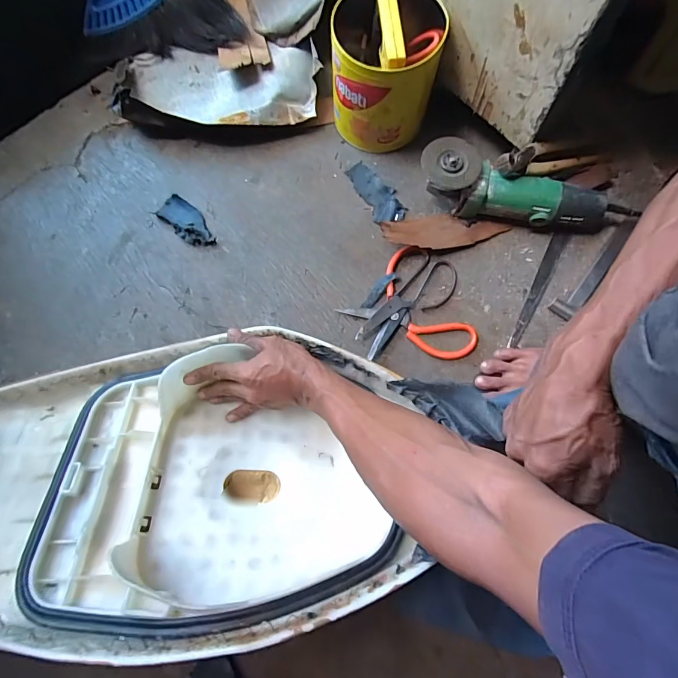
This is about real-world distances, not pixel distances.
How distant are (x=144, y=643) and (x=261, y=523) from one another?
0.493 feet

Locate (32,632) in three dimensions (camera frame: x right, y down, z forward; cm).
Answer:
(-28.0, 26.8, 36.1)

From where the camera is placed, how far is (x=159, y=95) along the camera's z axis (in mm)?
669

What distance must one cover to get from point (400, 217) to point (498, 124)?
0.184 m

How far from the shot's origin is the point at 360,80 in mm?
524

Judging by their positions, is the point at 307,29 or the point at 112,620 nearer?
the point at 112,620

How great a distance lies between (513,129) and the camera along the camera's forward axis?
566mm

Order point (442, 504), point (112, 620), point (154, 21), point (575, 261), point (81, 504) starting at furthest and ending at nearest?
point (154, 21)
point (575, 261)
point (81, 504)
point (112, 620)
point (442, 504)

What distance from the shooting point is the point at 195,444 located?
0.495 metres

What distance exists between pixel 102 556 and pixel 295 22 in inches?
30.84

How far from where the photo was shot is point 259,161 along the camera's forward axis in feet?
2.136

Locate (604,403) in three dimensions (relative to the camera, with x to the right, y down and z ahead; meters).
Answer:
(0.199, 0.048, 0.305)

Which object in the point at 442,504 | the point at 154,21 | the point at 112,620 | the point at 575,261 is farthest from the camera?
the point at 154,21

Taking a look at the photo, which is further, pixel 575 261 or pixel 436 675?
pixel 575 261

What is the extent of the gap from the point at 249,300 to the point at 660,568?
1.729ft

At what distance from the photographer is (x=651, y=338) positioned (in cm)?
22.7

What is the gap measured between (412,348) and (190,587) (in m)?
0.388

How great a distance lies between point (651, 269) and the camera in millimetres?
295

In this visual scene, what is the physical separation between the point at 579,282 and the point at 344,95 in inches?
16.84

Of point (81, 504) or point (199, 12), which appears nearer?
point (81, 504)

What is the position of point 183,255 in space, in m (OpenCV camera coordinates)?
(-0.241, -0.130, 0.615)

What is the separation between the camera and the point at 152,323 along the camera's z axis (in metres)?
0.595

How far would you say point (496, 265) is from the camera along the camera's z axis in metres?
0.604
